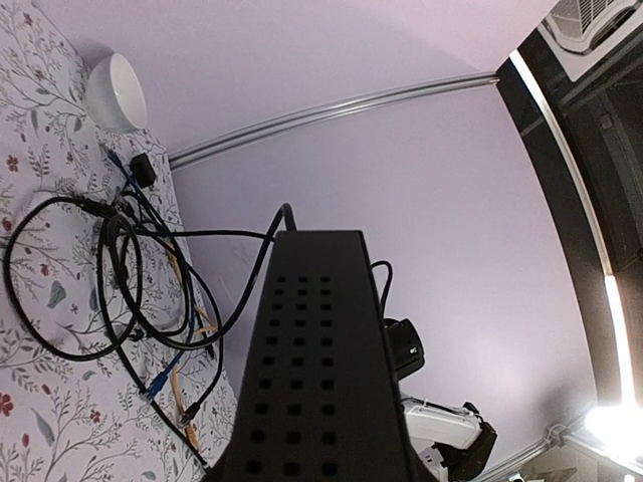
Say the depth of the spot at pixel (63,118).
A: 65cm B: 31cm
B
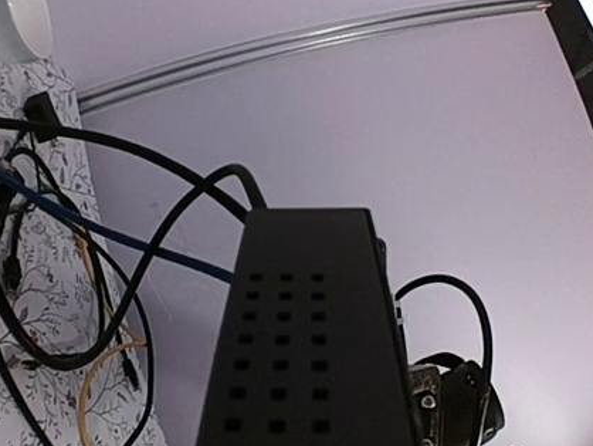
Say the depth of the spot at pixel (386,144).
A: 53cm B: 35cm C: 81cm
C
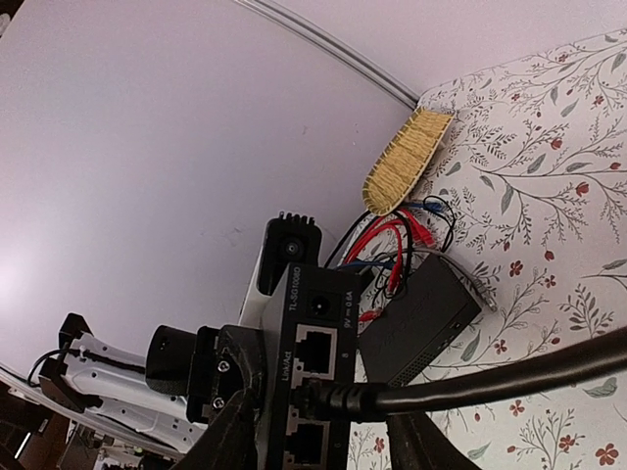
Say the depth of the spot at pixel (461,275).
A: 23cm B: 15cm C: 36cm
C
